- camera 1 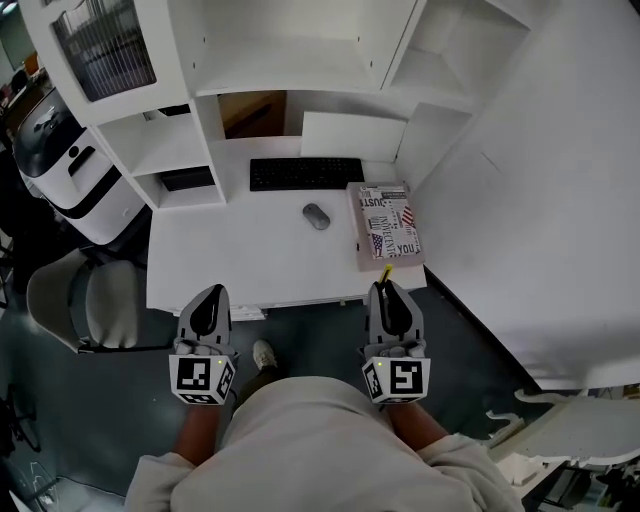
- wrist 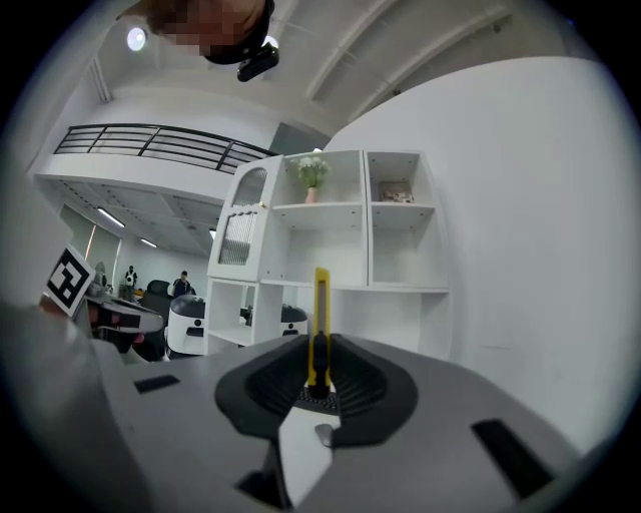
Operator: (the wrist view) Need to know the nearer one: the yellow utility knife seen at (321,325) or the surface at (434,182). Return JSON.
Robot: {"value": "yellow utility knife seen at (321,325)"}
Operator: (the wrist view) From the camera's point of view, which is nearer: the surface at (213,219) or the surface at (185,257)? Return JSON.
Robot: {"value": "surface at (213,219)"}
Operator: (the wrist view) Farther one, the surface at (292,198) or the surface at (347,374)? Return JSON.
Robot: {"value": "surface at (292,198)"}
